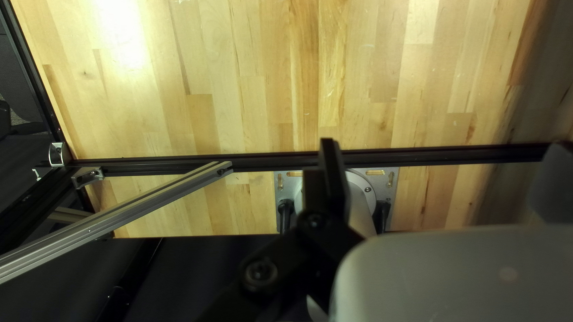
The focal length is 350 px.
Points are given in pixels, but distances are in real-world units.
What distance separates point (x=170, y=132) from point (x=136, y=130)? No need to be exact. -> Approximately 5 centimetres
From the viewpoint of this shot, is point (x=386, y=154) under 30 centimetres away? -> No
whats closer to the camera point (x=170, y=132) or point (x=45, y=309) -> Point (x=170, y=132)
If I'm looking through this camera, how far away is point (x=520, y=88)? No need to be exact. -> Approximately 46 centimetres
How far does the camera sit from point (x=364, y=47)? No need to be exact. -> Approximately 44 centimetres
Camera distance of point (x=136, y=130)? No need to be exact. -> Approximately 50 centimetres
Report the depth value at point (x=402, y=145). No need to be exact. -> Approximately 50 centimetres
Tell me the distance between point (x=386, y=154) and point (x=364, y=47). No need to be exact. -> Approximately 16 centimetres
